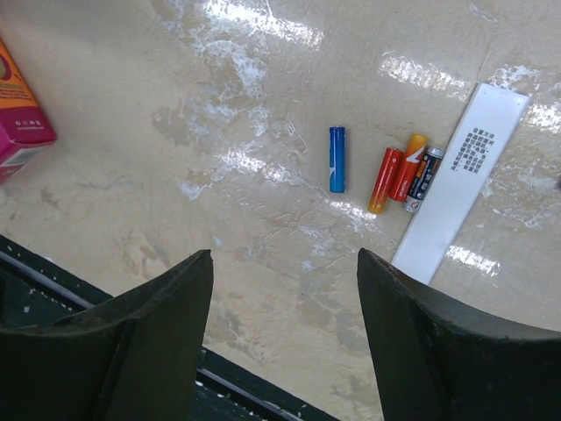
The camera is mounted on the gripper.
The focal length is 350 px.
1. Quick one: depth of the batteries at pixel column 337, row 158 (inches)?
8.9 in
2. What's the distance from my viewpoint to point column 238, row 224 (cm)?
27.2 cm
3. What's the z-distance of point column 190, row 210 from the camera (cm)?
28.3 cm
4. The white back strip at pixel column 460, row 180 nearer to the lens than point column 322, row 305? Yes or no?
yes
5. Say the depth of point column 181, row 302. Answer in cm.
10.2 cm
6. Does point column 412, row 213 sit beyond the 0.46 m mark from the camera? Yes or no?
no
